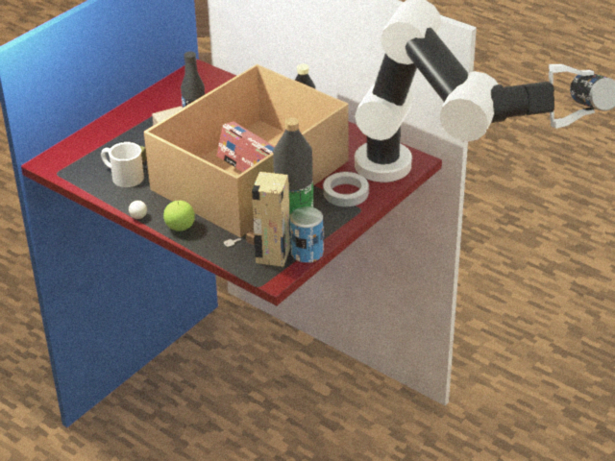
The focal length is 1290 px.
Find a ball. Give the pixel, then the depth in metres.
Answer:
(137, 209), 3.039 metres

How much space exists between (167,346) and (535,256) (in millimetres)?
1299

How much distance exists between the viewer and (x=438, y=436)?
3778 millimetres

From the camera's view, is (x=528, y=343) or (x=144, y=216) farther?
(x=528, y=343)

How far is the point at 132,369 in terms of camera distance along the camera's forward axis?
3984 mm

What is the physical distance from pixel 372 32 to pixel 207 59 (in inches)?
55.62

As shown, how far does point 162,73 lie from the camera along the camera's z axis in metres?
3.56

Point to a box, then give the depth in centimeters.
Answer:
(241,147), 311.9 centimeters

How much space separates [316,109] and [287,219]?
0.42 m

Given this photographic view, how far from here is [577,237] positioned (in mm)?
4500

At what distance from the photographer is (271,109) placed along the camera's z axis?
3336 millimetres

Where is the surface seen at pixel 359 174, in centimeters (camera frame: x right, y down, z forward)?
(13.0, -13.9, 318.9)

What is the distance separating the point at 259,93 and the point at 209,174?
1.466ft

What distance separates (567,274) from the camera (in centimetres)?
434.6

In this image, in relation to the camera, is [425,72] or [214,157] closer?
[425,72]

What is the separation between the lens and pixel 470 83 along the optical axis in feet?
9.16

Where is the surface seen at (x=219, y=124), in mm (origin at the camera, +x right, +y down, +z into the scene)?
(-222, -269, 3263)

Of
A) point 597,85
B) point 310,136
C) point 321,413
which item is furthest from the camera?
point 321,413

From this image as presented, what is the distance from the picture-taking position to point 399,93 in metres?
3.04
